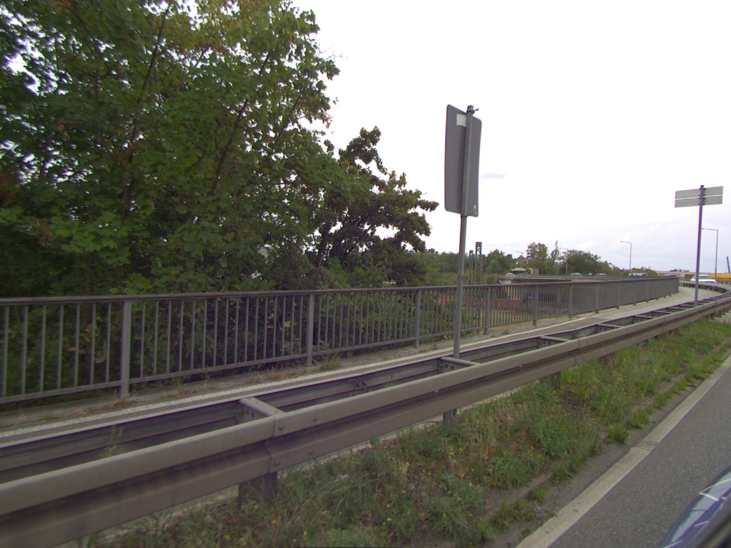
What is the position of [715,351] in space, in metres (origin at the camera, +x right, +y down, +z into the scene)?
(6.19, 1.32, 8.27)

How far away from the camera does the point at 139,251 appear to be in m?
7.17

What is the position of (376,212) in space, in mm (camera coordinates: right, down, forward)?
(257, -1370, 10480)

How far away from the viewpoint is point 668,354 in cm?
710

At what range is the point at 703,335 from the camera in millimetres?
9244

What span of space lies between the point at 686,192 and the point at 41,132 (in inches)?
554

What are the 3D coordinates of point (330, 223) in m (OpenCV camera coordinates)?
(-0.90, -1.24, 11.57)

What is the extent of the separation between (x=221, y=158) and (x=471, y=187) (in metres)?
3.70

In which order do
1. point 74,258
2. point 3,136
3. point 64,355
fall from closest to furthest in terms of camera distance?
point 74,258 < point 3,136 < point 64,355

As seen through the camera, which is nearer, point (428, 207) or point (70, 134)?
point (70, 134)

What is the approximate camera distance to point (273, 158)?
21.1ft

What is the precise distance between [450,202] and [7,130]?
6436 millimetres

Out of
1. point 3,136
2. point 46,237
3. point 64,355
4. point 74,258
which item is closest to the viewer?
point 46,237

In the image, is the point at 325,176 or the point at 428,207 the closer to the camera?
the point at 325,176

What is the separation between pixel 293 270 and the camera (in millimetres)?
9729

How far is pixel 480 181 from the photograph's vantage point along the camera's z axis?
435 cm

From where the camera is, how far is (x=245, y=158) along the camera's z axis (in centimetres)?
577

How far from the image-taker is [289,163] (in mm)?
6691

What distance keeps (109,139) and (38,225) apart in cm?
164

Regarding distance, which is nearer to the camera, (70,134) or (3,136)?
(70,134)

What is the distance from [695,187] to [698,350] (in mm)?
5672

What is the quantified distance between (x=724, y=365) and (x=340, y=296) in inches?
248

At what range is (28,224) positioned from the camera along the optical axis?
5.09 metres
